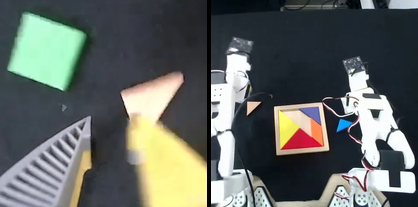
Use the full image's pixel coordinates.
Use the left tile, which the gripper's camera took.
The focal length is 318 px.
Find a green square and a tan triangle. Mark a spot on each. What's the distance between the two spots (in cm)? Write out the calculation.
Green square: at (47, 50), depth ≈ 17.0 cm
Tan triangle: at (152, 95), depth ≈ 17.6 cm
Offset across the image ≈ 6.2 cm
Depth offset = 17.6 − 17.0 = 0.6 cm
Distance = √(offset across the image² + depth offset²) = √(6.2² + 0.6²) = 6.2 cm
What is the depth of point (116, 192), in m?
0.188
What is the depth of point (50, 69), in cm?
17.1
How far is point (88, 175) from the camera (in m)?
0.188
